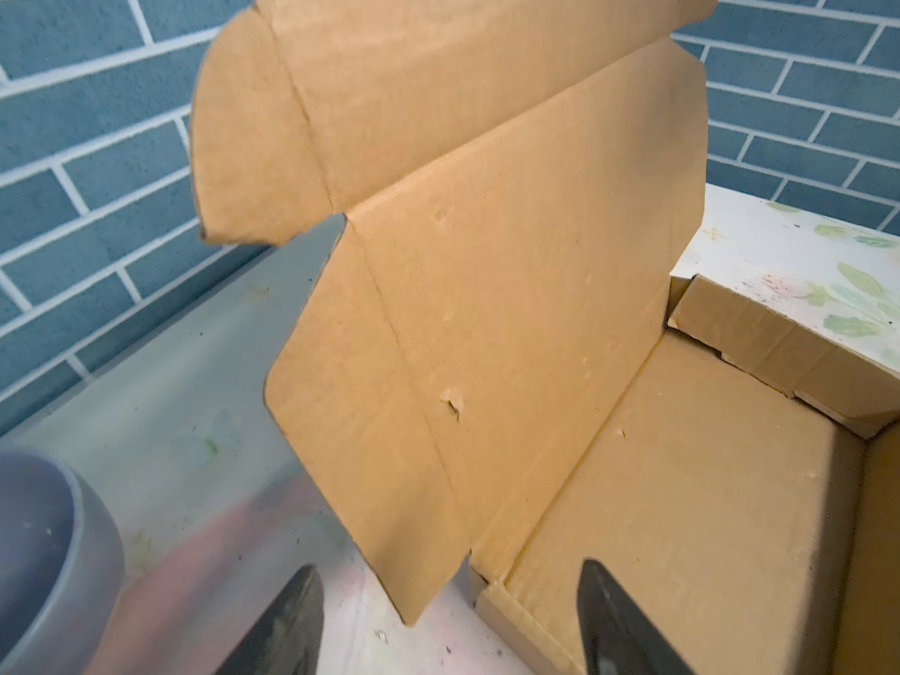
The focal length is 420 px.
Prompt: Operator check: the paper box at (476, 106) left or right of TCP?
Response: right

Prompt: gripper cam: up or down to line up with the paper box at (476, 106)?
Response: up

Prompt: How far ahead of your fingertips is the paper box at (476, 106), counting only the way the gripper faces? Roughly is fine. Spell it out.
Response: eight centimetres

